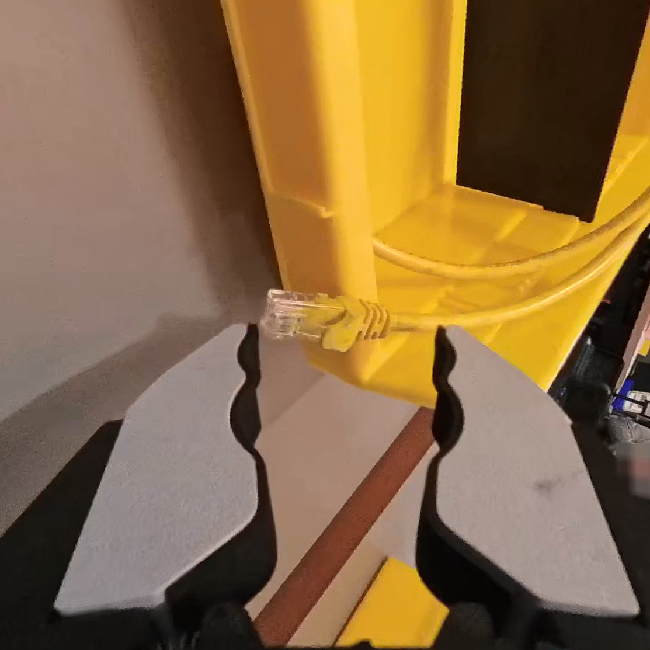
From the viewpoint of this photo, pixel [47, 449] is 0.136 metres away.
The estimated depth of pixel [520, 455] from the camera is 0.081 metres.
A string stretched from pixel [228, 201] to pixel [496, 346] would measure 0.108 metres.
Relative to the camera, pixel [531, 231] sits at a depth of 0.223 metres.
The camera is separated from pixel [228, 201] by 0.160 metres.
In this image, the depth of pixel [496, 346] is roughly 0.173 metres.
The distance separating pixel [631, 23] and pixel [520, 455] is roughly 0.190 metres.
